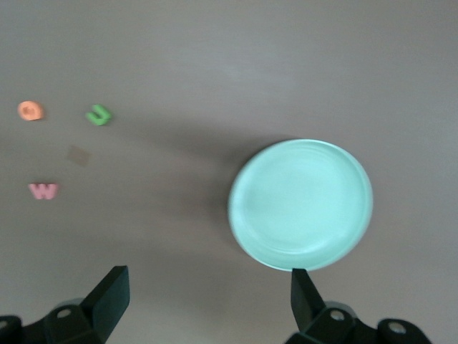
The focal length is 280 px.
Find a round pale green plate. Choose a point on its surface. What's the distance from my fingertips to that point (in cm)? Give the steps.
Where the fingertips would meet: at (212, 274), depth ≈ 16.4 cm
Round pale green plate: at (299, 206), depth ≈ 40.9 cm
Ahead = object depth - fingertip depth = 40.9 - 16.4 = 24.5 cm
Right of the fingertips ≈ 11.2 cm
Down from the fingertips ≈ -1.1 cm
Total distance = √(ahead² + right² + down²) = √(24.5² + 11.2² + (-1.1)²) = 27.0 cm
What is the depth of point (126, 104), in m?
0.375
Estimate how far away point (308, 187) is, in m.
0.402
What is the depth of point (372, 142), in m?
0.390
